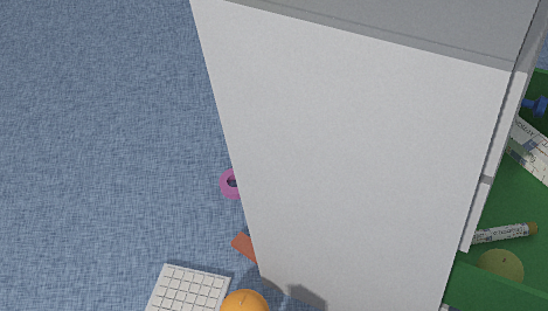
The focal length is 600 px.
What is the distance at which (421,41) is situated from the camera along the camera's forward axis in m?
0.49

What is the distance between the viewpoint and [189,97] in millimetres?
1352

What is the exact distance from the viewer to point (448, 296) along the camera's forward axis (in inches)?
31.92

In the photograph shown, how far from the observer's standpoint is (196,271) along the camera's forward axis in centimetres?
106.7

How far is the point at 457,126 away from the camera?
1.736 feet

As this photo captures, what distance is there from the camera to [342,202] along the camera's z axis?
71.7 centimetres

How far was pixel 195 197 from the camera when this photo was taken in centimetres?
118.4

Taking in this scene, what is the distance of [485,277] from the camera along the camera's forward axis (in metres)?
0.73

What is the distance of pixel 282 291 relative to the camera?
1.04 m
